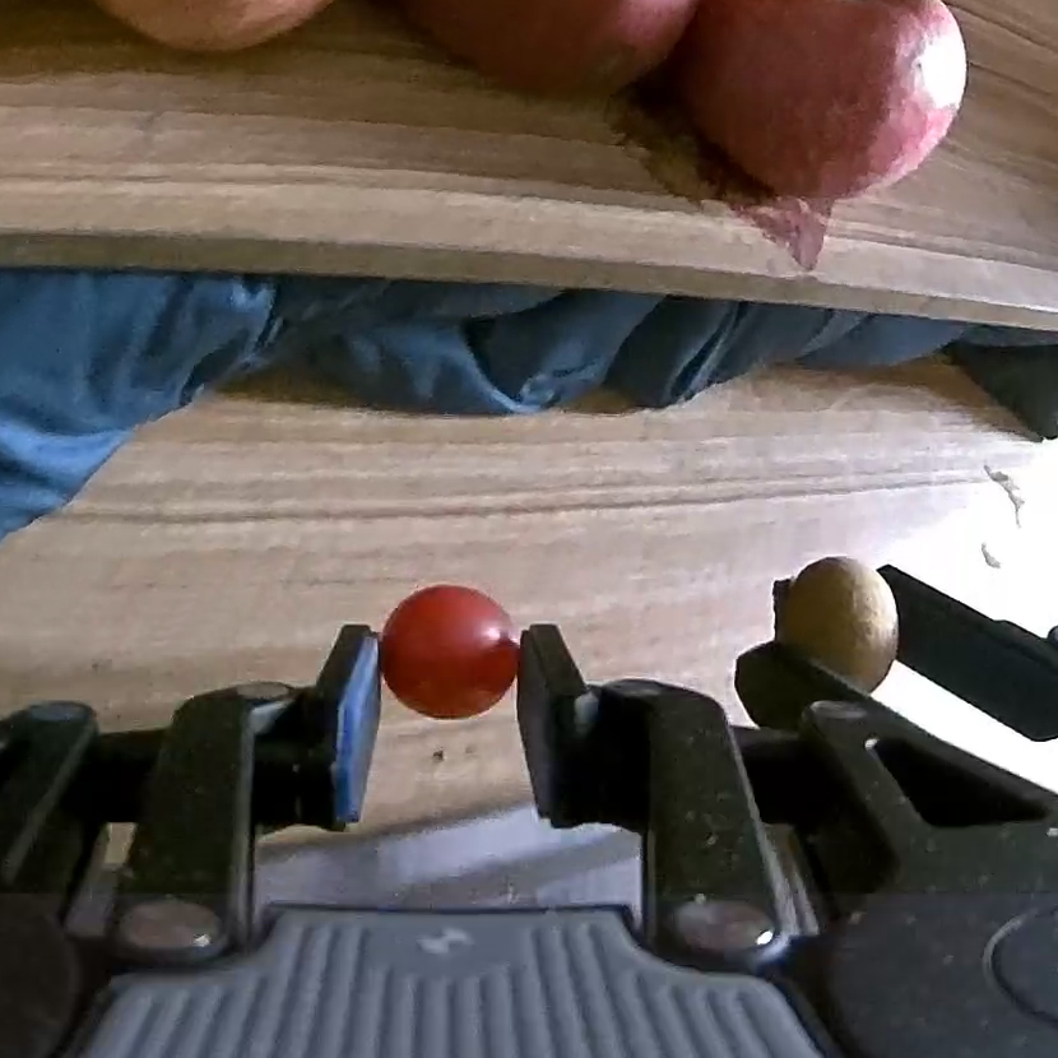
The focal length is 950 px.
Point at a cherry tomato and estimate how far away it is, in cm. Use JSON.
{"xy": [449, 644], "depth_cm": 13.7}
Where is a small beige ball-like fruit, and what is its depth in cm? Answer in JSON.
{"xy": [838, 609], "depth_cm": 16.6}
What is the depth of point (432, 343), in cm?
21.8
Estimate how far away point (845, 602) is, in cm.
16.6
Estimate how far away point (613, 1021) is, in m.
0.050
